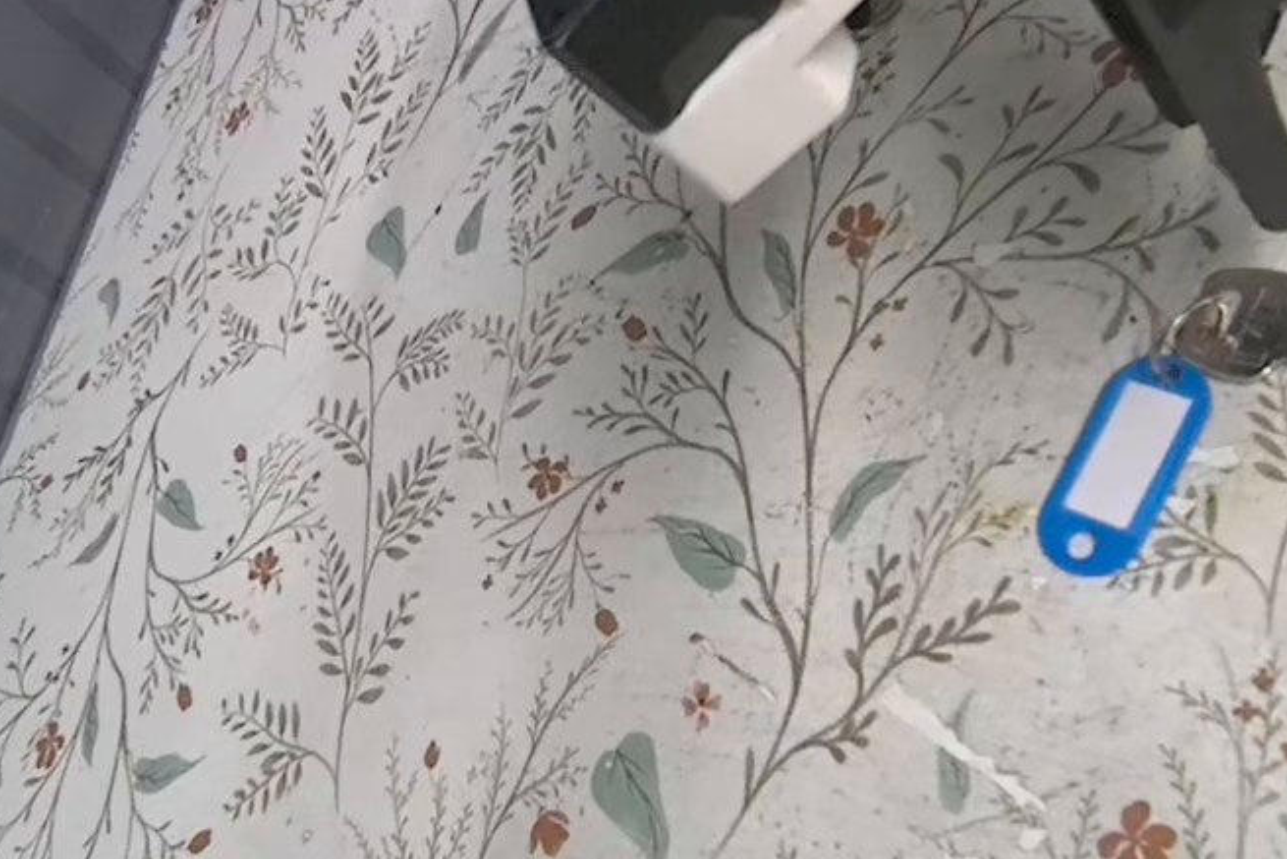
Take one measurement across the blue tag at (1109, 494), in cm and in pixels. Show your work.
Real size ≈ 4.9 cm
Opposite edges: (1069, 573), (1179, 361)
Size in pixels = √((1179 − 1069)² + (573 − 361)²) = 239 px
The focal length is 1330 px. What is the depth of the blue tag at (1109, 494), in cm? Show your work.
Depth = focal length × real size / size in pixels = 1330 × 4.9 / 239 = 27.3 cm
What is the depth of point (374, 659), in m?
0.39
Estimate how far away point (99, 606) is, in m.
0.49
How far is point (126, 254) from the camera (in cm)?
58.1
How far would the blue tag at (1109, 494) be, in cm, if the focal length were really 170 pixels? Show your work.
Depth = focal length × real size / size in pixels = 170 × 4.9 / 239 = 3.5 cm
